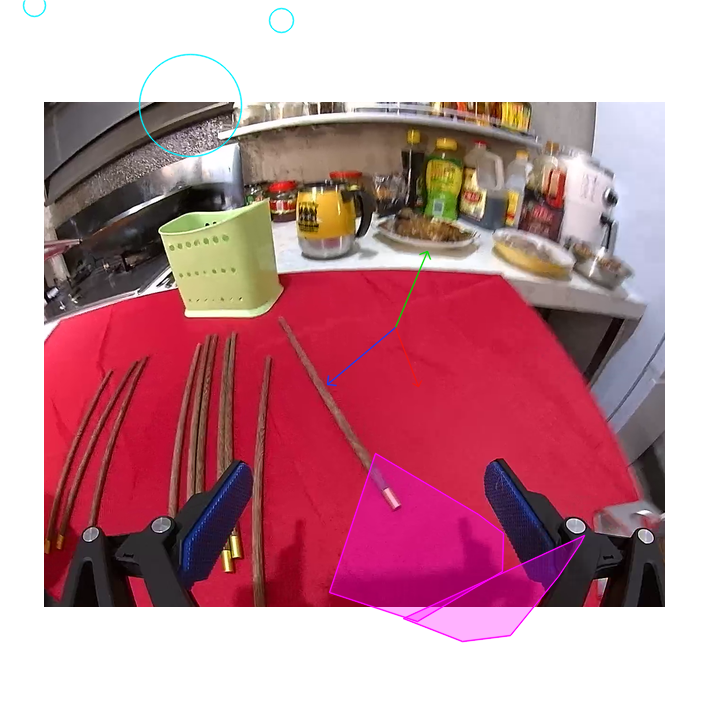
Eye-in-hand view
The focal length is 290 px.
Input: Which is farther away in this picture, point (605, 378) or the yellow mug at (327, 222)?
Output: Point (605, 378).
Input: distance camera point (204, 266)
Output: 31.3 cm.
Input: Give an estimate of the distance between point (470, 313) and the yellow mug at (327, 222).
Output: 26.4 cm.
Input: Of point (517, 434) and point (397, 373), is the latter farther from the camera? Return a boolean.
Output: True
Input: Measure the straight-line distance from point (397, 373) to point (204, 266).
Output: 26.2 cm.
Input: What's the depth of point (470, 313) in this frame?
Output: 34.5 cm.
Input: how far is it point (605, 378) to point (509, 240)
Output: 56.4 cm.
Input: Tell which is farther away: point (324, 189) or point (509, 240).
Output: Point (509, 240).
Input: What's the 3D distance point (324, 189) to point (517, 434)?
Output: 42.9 cm.
